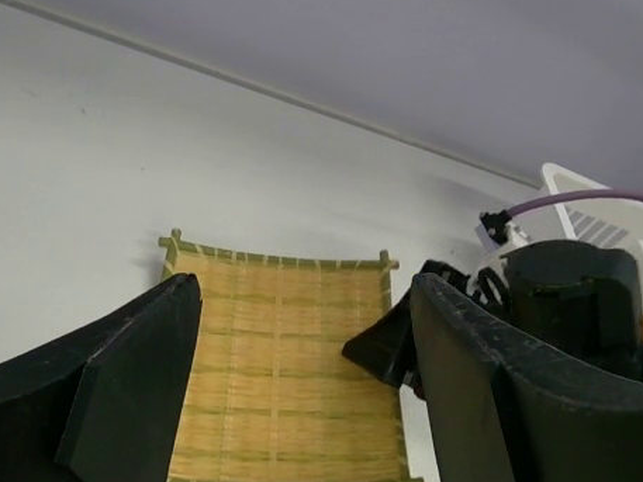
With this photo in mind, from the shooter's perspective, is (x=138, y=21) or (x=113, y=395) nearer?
(x=113, y=395)

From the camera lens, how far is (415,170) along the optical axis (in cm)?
78.6

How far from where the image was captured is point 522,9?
703 mm

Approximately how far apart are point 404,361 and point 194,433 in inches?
6.69

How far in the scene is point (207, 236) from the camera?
0.549 meters

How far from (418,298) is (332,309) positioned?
0.398m

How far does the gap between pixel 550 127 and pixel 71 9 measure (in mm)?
706

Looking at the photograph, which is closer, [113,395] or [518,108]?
[113,395]

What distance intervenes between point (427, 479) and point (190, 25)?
597mm

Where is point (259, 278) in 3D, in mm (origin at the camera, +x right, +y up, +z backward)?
(-60, -37, -538)

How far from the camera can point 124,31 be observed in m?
0.698

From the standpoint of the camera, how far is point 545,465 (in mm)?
62

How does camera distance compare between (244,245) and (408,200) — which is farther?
(408,200)

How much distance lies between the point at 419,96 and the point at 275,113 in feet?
0.736

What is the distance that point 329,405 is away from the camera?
0.473 metres

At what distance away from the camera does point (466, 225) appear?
75.9 centimetres

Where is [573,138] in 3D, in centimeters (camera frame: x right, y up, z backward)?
(40.5, 16.5, -87.5)

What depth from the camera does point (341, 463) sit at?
1.455ft

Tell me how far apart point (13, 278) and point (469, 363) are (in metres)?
0.440

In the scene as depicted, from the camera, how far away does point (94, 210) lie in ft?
1.673

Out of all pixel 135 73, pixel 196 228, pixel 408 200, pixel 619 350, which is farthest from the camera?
pixel 408 200

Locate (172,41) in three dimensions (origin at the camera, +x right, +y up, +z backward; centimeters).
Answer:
(-19.7, 26.4, -71.7)

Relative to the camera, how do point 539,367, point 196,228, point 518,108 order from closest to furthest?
point 539,367 → point 196,228 → point 518,108
